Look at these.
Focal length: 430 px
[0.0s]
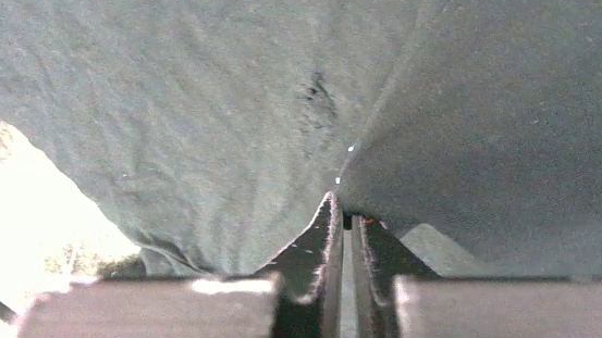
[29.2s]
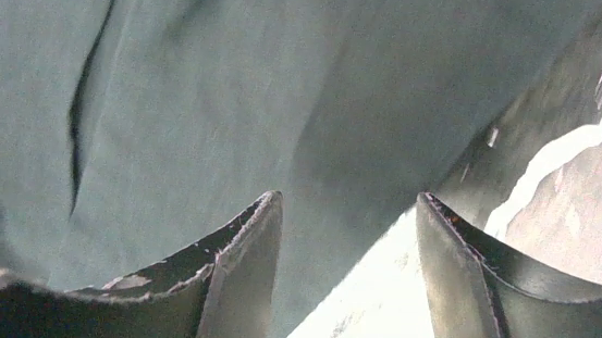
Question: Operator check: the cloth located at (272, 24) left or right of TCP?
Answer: left

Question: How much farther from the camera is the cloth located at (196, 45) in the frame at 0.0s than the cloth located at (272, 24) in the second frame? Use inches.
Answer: 2.0 inches

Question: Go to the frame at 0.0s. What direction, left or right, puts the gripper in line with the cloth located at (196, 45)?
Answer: left

